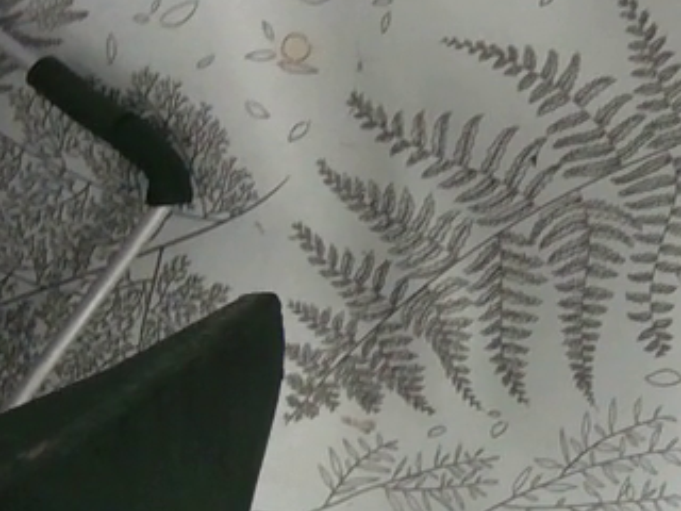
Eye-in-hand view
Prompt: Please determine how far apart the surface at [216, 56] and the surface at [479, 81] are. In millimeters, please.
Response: ~69 mm

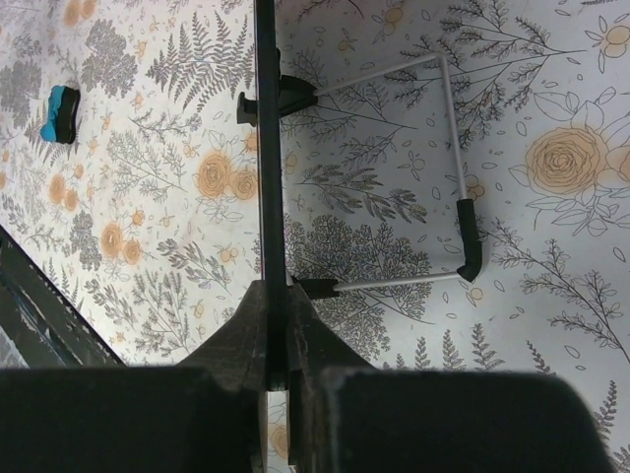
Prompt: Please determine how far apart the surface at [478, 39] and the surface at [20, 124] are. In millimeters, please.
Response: ~635 mm

